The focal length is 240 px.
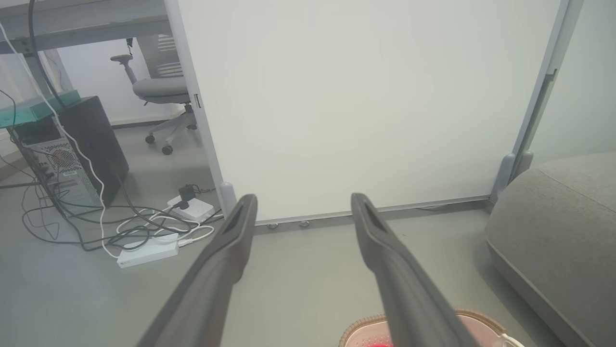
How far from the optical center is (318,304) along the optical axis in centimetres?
60.9

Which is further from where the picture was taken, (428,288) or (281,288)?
(281,288)

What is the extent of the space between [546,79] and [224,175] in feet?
3.290

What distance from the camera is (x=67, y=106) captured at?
3.100 feet

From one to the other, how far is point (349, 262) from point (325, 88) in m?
0.509

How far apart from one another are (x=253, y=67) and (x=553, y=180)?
695 mm

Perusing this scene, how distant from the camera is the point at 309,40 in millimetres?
560

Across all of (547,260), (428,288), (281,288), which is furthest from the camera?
(281,288)

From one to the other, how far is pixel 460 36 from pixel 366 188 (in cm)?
48.9

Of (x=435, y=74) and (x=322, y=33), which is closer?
(x=322, y=33)

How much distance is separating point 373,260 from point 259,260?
742mm

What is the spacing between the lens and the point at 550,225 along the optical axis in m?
0.440

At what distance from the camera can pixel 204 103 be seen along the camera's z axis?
0.604 m

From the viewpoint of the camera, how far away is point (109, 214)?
1038 mm

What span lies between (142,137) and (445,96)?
231.0 cm

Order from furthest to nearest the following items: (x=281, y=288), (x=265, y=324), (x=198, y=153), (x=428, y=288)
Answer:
(x=198, y=153)
(x=281, y=288)
(x=265, y=324)
(x=428, y=288)

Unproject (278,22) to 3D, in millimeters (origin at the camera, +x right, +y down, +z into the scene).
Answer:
(-65, -331, 535)

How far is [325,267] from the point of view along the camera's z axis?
70.8cm

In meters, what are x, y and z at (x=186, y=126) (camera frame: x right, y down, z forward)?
(-1.001, -0.346, 1.960)

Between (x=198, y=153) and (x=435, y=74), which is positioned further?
(x=198, y=153)

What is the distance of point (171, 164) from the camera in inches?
59.71

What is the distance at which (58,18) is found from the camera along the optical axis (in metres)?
0.538

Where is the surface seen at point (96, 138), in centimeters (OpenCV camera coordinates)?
(-103.3, -14.3, 112.9)
